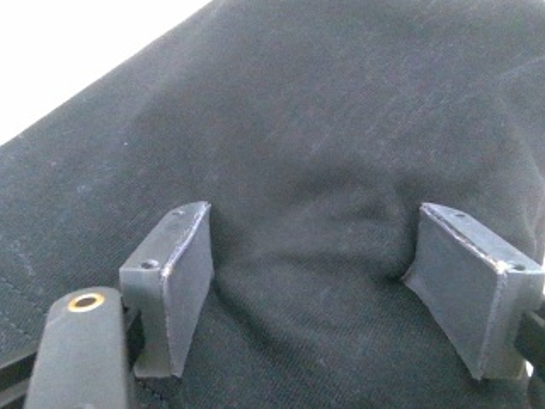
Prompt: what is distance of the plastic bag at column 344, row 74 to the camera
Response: Not visible

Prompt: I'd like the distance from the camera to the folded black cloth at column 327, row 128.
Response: Roughly 14.9 cm

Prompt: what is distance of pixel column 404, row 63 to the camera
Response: Roughly 17.2 cm

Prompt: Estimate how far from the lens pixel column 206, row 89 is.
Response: Roughly 15.8 cm

